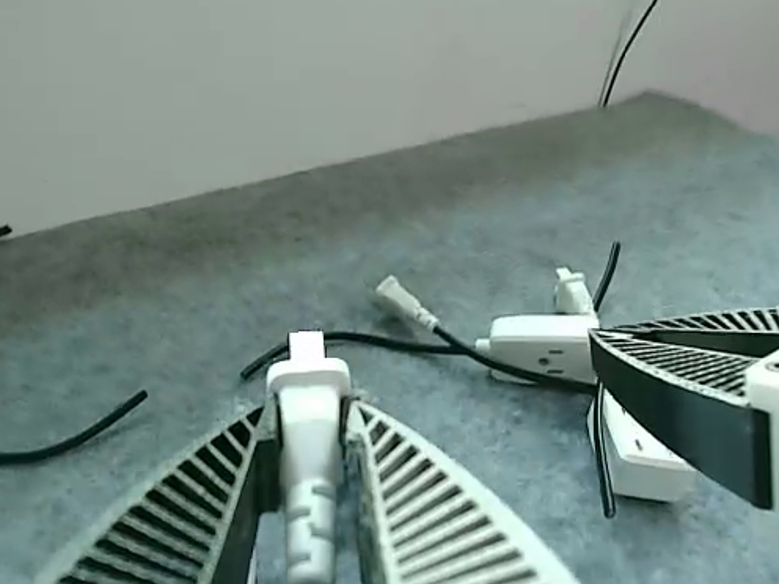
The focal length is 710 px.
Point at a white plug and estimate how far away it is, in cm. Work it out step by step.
Position in the image: (548, 346)
Endpoints: (535, 371), (538, 316)
Apparent size = √((538 - 535)² + (371 - 316)²) = 55 px
True size ≈ 2.6 cm
Distance from the camera = focal length · true size / apparent size = 710 · 2.6 / 55 = 33.6 cm
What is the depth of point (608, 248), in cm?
46.4
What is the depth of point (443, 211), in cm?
50.6
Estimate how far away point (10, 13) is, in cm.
39.5
